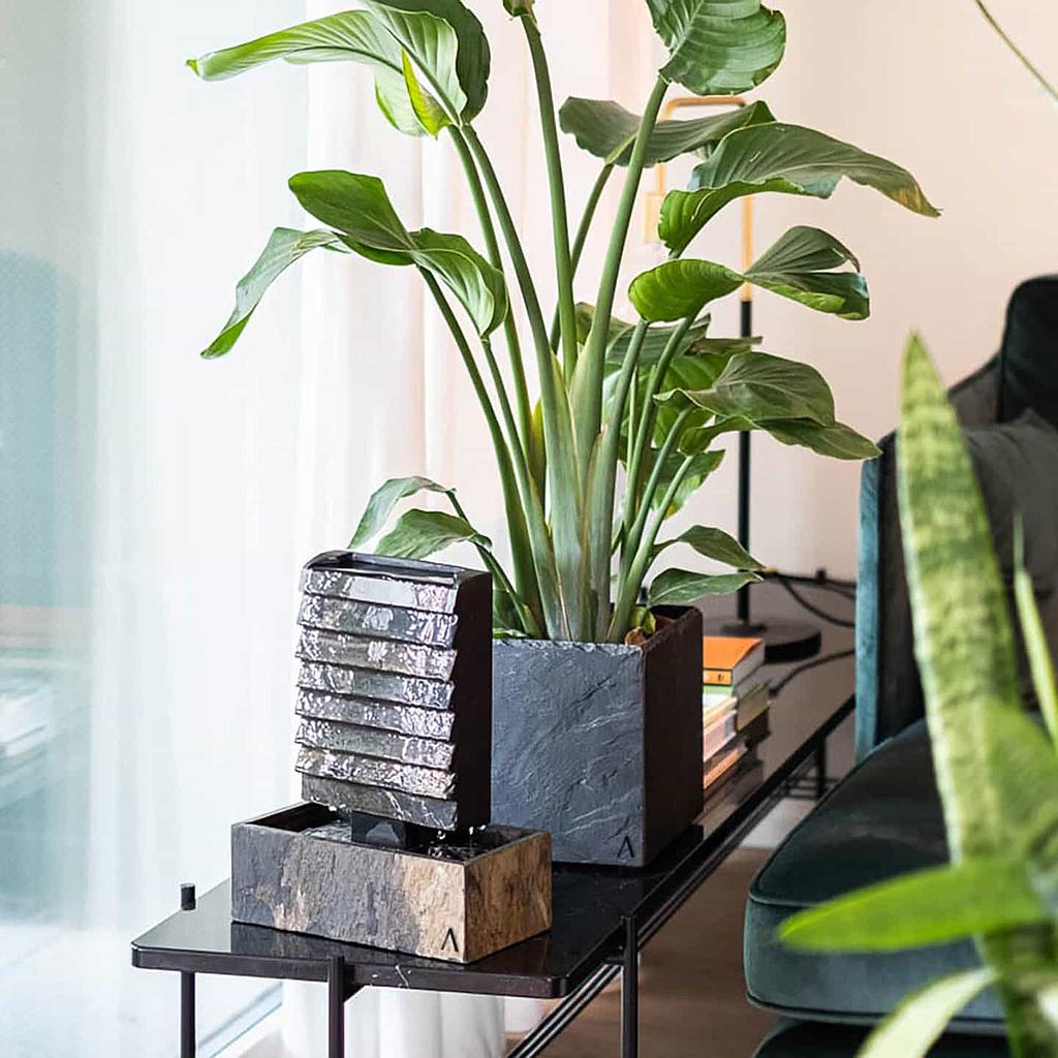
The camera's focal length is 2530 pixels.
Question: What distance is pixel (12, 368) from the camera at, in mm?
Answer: 2340 millimetres

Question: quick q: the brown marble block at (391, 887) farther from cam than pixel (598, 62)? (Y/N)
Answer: N

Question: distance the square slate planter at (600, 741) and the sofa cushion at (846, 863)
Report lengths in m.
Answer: 0.262 metres

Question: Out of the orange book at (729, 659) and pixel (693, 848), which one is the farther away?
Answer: the orange book at (729, 659)

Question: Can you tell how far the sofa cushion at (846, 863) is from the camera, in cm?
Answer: 233.6 centimetres

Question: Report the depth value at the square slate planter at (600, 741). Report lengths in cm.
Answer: 228.8 centimetres

